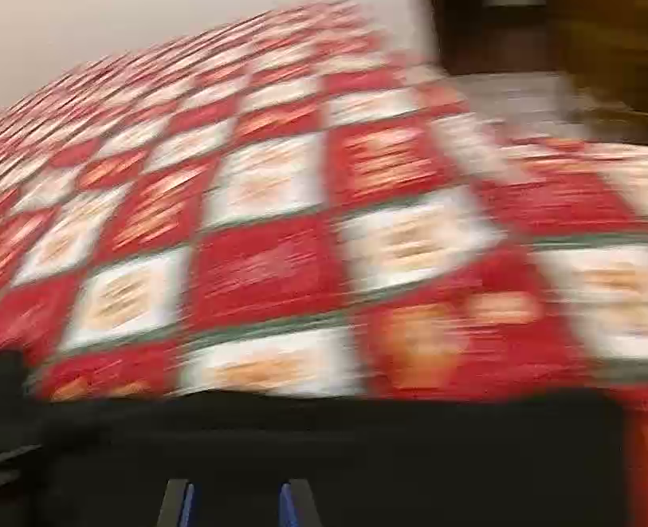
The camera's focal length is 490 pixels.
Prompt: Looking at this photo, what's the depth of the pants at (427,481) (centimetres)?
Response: I'd estimate 15.0 cm.

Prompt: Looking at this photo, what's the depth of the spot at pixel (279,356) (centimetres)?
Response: I'd estimate 23.4 cm.

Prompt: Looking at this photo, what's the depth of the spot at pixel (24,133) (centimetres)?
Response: I'd estimate 87.8 cm.

